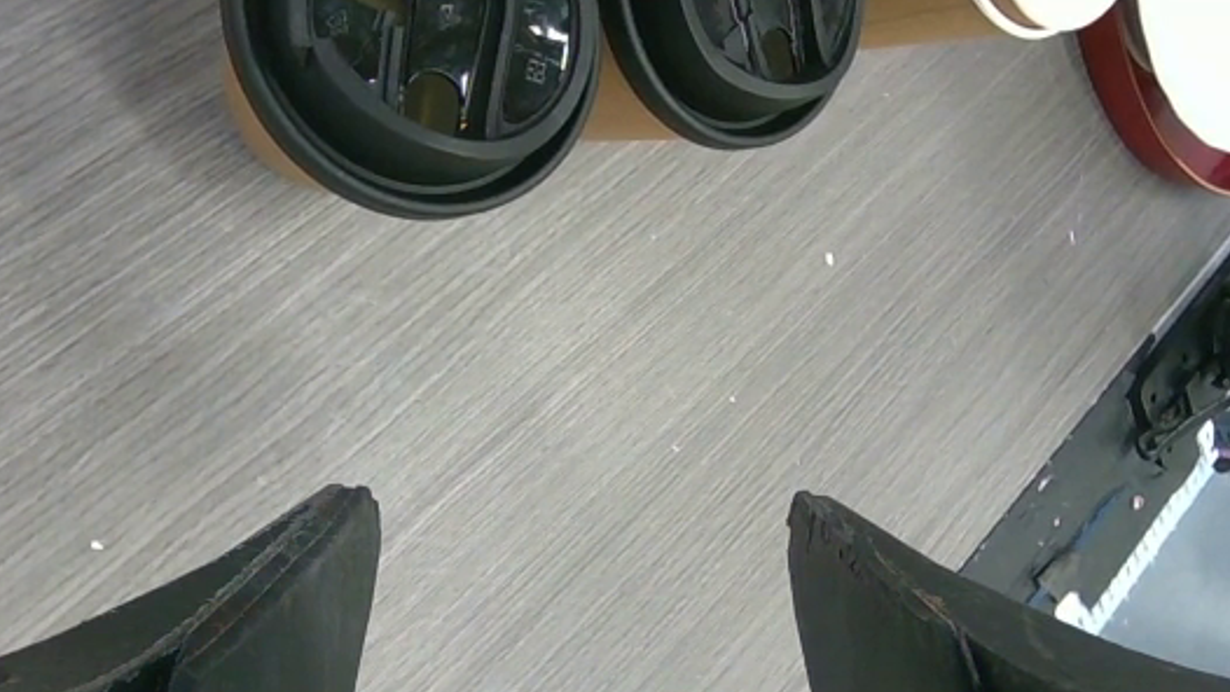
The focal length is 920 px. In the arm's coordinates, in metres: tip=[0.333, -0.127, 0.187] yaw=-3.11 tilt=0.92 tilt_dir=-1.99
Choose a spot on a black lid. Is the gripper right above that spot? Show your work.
Black lid: at (408, 3)
Going straight down, the gripper lands at: (317, 414)
Gap right in the picture ≈ -0.005 m (measured parallel to the ground, though from here the point appears right of the landing spot)
Gap up in the picture ≈ 0.098 m
Picture right, in the arm's axes = (cos(yaw), sin(yaw)) = (cos(-3.11), sin(-3.11)) = (-1.000, -0.032)
Picture up, in the arm's axes = (-sin(yaw), cos(yaw)) = (0.032, -1.000)
Move = gap right × picture right + gap up × picture up = -0.005 × (-1.000, -0.032) + 0.098 × (0.032, -1.000) = (0.008, -0.098) m
Target = tip + move = (0.333, -0.127) + (0.008, -0.098) = (0.341, -0.225) m
Distance to move = √(0.008² + (-0.098)²) = 0.098 m
Lined up (within 0.02 m)? 0.098 ≥ 0.02, so no
